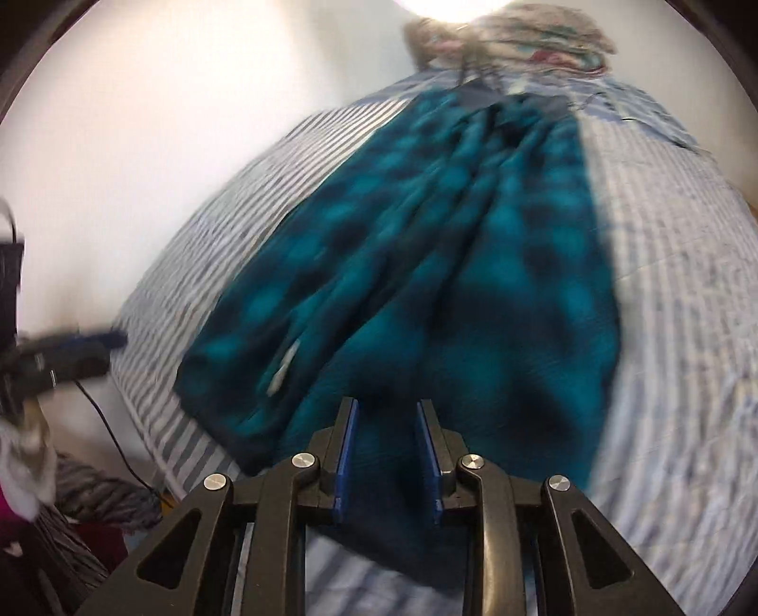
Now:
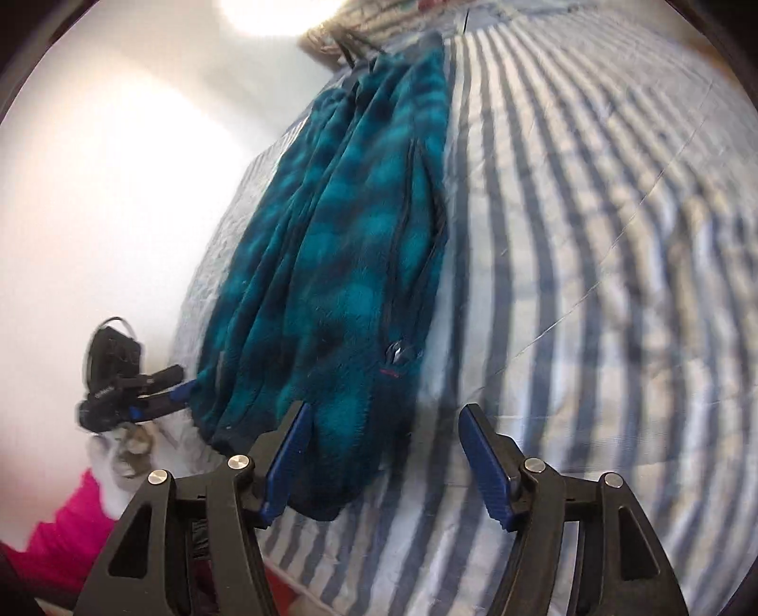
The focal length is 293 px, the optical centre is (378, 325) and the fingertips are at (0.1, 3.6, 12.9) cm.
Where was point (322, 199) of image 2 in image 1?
[493, 221]
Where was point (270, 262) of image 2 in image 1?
[388, 252]
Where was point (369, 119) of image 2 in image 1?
[524, 159]
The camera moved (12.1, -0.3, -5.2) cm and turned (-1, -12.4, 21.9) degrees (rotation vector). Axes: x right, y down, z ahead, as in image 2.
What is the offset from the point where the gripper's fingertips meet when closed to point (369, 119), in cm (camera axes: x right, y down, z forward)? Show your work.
Same point in image 1: (524, 159)
Lens distortion: too large to triangulate
Estimated depth ≈ 23.9 cm
Right of the camera ≈ -1.0 cm
Down from the camera ≈ -20.7 cm
From the fingertips = (right, down, depth) - fingertips = (-1.0, -20.7, 23.9) - (0.1, 3.6, 12.9) = (-1.1, -24.3, 11.0) cm
Between the fingers? no
